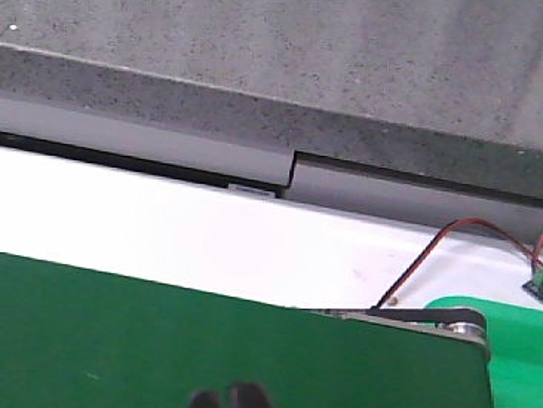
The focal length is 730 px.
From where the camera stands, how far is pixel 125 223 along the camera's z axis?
1.753 feet

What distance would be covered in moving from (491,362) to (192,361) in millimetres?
218

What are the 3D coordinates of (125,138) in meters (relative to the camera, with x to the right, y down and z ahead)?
(-0.115, -0.052, 0.574)

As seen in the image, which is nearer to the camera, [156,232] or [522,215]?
[156,232]

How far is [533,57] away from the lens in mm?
639

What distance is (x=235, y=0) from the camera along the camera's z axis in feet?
2.108

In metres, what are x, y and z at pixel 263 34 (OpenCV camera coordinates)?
(-0.007, -0.135, 0.597)

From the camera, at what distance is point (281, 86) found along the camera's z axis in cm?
53.5

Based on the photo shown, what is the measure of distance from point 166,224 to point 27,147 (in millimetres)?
144

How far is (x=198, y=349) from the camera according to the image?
360 millimetres

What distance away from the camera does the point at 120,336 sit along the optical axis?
1.176 ft

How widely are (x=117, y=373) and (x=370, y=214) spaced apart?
0.299m

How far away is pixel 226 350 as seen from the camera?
0.362 m

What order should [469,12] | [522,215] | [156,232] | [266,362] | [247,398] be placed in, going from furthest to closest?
[469,12], [522,215], [156,232], [266,362], [247,398]

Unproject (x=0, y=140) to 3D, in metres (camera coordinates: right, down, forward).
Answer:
(-0.220, -0.052, 0.587)

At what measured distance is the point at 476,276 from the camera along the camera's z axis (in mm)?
545

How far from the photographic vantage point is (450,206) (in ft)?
1.889

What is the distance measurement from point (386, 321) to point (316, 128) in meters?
0.177

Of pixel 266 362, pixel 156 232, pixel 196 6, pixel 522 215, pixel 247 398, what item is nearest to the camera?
pixel 247 398

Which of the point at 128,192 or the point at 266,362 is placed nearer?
the point at 266,362

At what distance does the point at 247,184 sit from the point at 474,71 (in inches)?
7.84

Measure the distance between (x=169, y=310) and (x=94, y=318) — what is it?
39mm

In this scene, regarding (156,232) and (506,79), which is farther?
(506,79)
